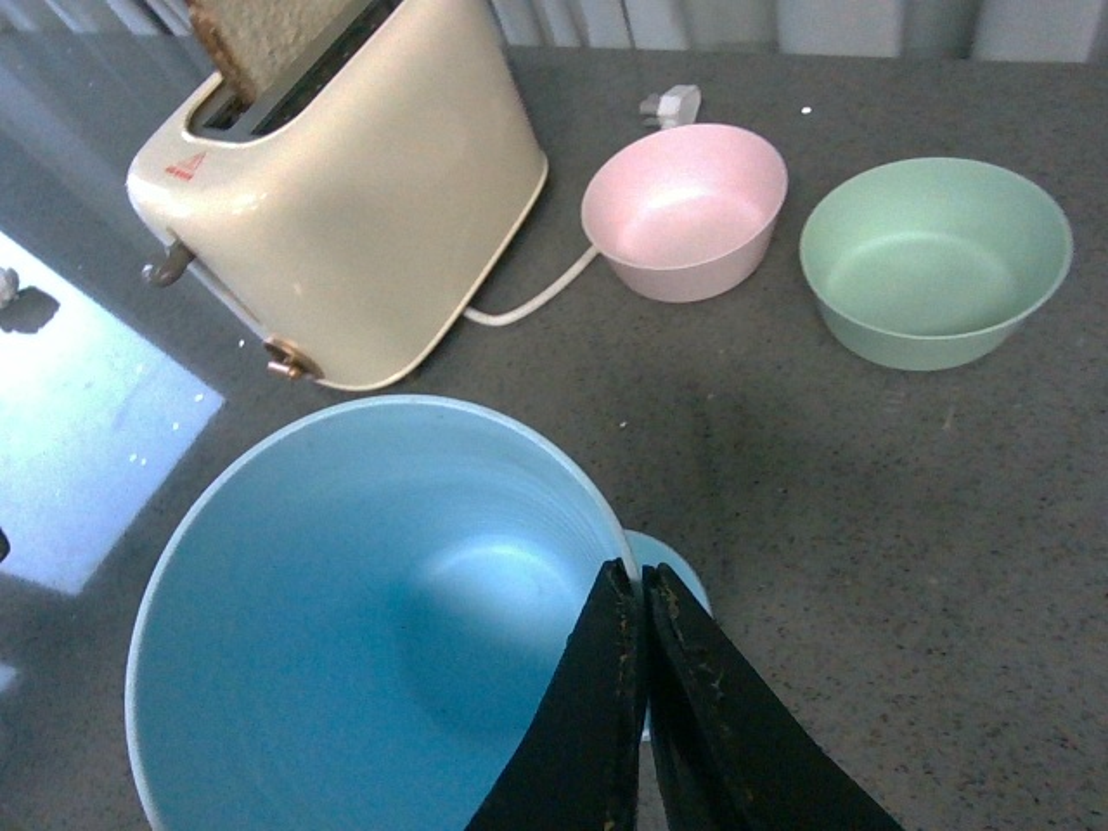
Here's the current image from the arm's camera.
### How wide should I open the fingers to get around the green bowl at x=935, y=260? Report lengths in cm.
I'd estimate 11.9cm.

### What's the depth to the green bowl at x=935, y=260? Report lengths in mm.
371mm or so.

